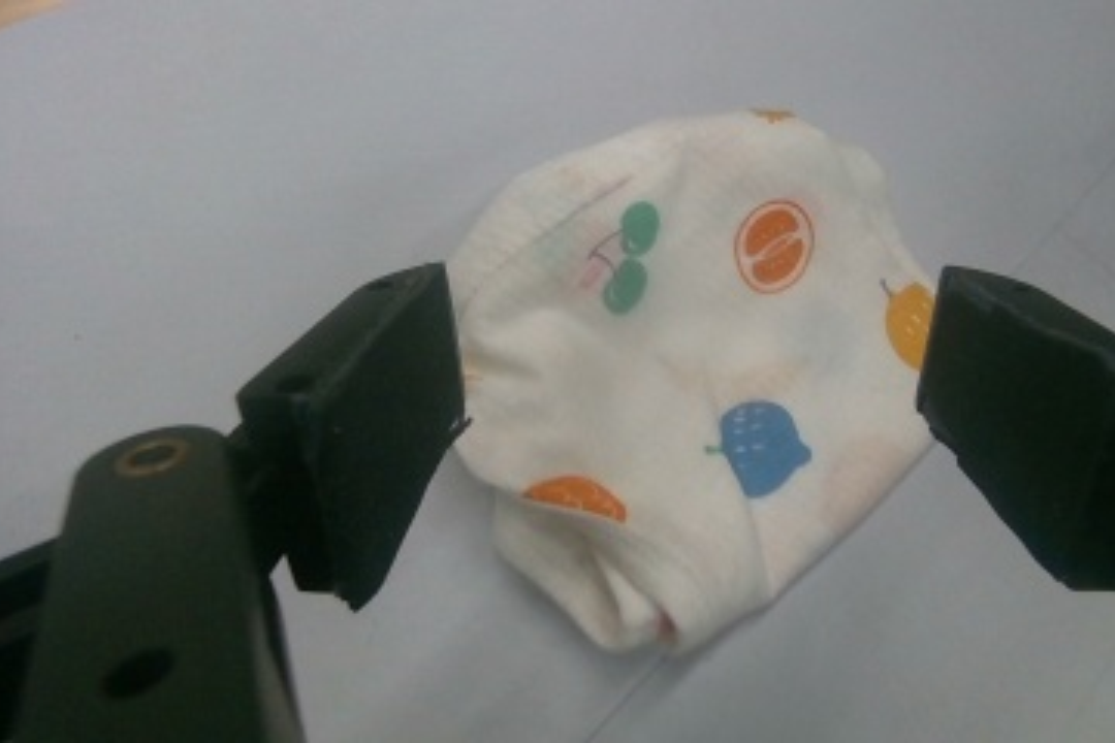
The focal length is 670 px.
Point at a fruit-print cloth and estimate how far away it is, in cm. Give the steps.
Location: (692, 286)
Edges: (607, 143), (781, 590)
Span in pixels = √((781 - 607)² + (590 - 143)²) = 480 px
Physical span ≈ 13.4 cm
Depth = focal length · physical span / span in pixels = 670 · 13.4 / 480 = 18.7 cm
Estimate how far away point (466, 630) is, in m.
0.17
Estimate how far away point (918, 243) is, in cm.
24.0
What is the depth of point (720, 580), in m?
0.16
